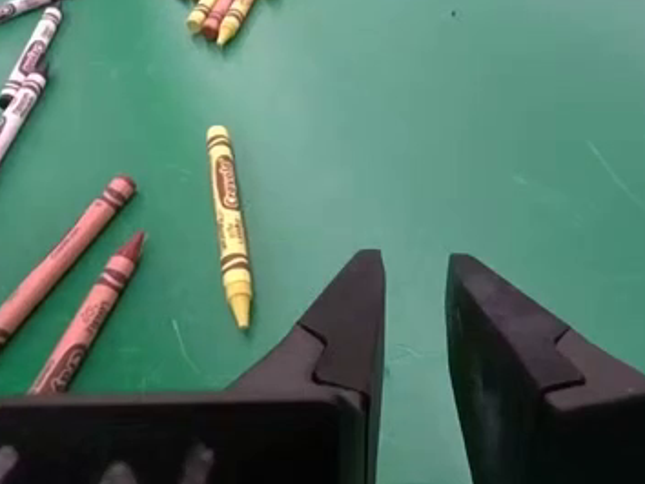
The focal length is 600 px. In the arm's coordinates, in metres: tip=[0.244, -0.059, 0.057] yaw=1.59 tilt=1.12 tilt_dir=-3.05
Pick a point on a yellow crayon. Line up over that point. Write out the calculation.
Yellow crayon: at (225, 175)
Where the gripper would land: (442, 437)
Gap right in the picture ≈ -0.075 m
Gap up in the picture ≈ 0.100 m
Picture right, in the arm's axes = (cos(yaw), sin(yaw)) = (cos(1.59), sin(1.59)) = (-0.019, 1.000)
Picture up, in the arm's axes = (-sin(yaw), cos(yaw)) = (-1.000, -0.019)
Move = gap right * picture right + gap up * picture up = -0.075 * (-0.019, 1.000) + 0.100 * (-1.000, -0.019) = (-0.099, -0.077) m
Target = tip + move = (0.244, -0.059) + (-0.099, -0.077) = (0.145, -0.136) m
Distance to move = sqrt((-0.099)^2 + (-0.077)^2) = 0.125 m
Lined up before the move (within 0.02 m)? 0.125 >= 0.02, so no
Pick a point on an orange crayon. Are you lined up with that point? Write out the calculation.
Orange crayon: at (33, 288)
Where the gripper would land: (442, 437)
Gap right in the picture ≈ -0.136 m
Gap up in the picture ≈ 0.054 m
Picture right, in the arm's axes = (cos(yaw), sin(yaw)) = (cos(1.59), sin(1.59)) = (-0.019, 1.000)
Picture up, in the arm's axes = (-sin(yaw), cos(yaw)) = (-1.000, -0.019)
Move = gap right * picture right + gap up * picture up = -0.136 * (-0.019, 1.000) + 0.054 * (-1.000, -0.019) = (-0.051, -0.137) m
Target = tip + move = (0.244, -0.059) + (-0.051, -0.137) = (0.193, -0.196) m
Distance to move = sqrt((-0.051)^2 + (-0.137)^2) = 0.146 m
Lined up (within 0.02 m)? 0.146 >= 0.02, so no
